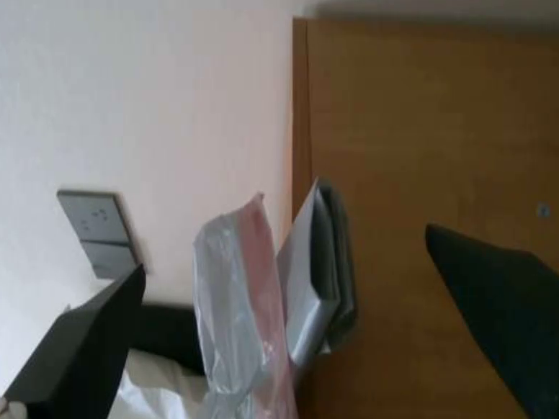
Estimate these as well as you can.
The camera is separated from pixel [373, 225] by 212mm.
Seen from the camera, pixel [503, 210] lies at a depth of 224mm.
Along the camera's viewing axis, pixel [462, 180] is 234mm out.
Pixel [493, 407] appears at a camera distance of 168mm.
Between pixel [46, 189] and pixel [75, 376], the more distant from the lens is pixel [46, 189].
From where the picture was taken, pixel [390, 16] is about 306mm away.
